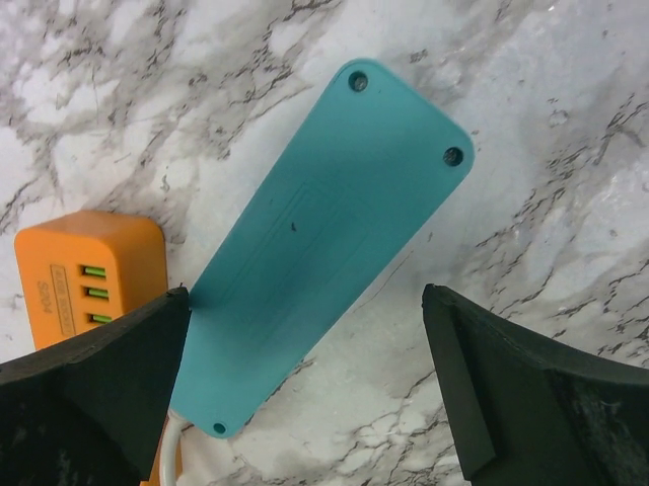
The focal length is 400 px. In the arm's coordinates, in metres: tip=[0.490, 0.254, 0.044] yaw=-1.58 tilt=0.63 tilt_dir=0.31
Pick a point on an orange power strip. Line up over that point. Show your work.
Orange power strip: pixel (91, 265)
Spot straight below the gripper: (312, 297)
Offset right in the picture ≈ -0.087 m
Offset up in the picture ≈ 0.011 m
Picture right, in the arm's axes = (cos(yaw), sin(yaw)) = (cos(-1.58), sin(-1.58)) = (-0.009, -1.000)
Picture up, in the arm's axes = (-sin(yaw), cos(yaw)) = (1.000, -0.009)
Move = offset right × picture right + offset up × picture up = -0.087 × (-0.009, -1.000) + 0.011 × (1.000, -0.009) = (0.012, 0.087) m
Goal = tip + move = (0.490, 0.254) + (0.012, 0.087) = (0.502, 0.341) m
Length of the move = √(0.012² + 0.087²) = 0.088 m
Lined up to begin with (within 0.02 m)? 0.088 ≥ 0.02, so no
